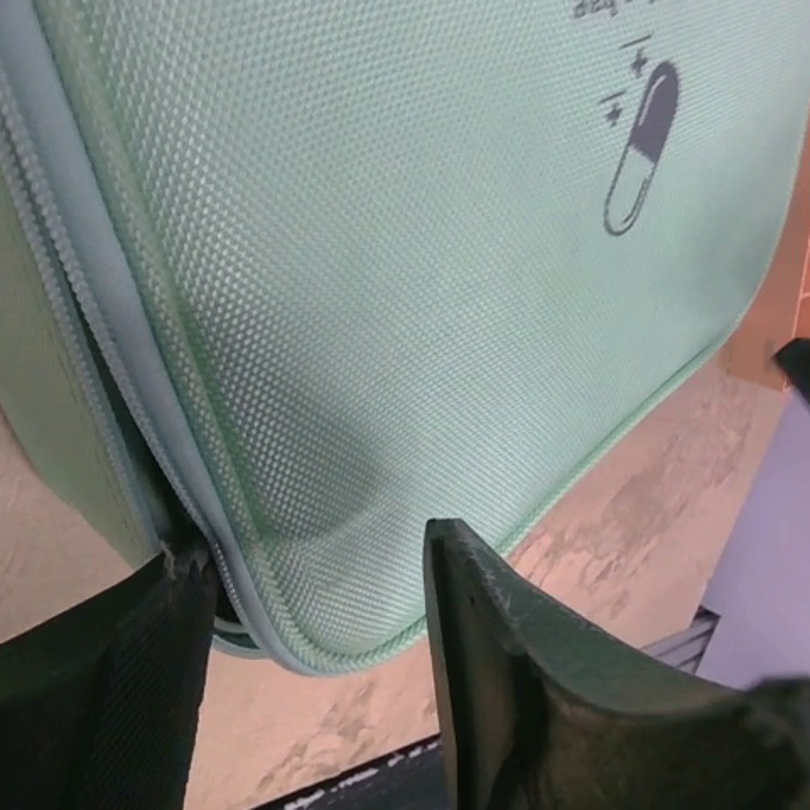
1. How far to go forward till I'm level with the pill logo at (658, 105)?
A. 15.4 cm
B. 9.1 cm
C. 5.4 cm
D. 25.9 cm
B
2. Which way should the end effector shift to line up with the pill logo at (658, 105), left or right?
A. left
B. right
B
